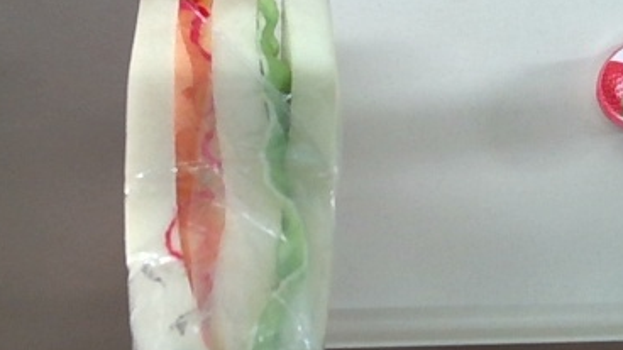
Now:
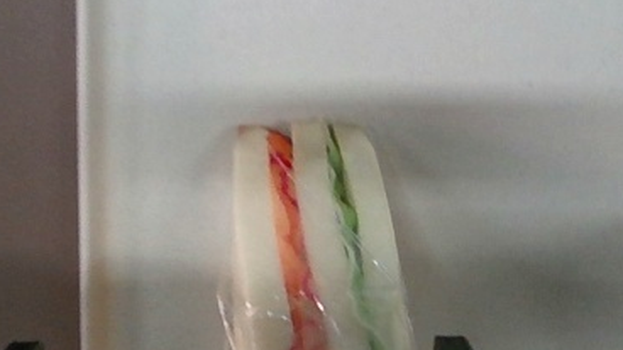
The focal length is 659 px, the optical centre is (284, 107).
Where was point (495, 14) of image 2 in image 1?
out of view
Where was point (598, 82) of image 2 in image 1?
out of view
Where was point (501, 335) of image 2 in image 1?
[457, 152]
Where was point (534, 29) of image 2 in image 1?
out of view
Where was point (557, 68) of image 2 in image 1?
out of view
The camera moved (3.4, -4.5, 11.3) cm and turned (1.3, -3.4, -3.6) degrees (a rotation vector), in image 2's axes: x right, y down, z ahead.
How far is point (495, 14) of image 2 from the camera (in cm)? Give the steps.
Same point in image 1: out of view, so can't triangulate
Estimated depth ≈ 22.4 cm
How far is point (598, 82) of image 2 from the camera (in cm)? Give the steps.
Same point in image 1: out of view, so can't triangulate
Estimated depth ≈ 22.6 cm
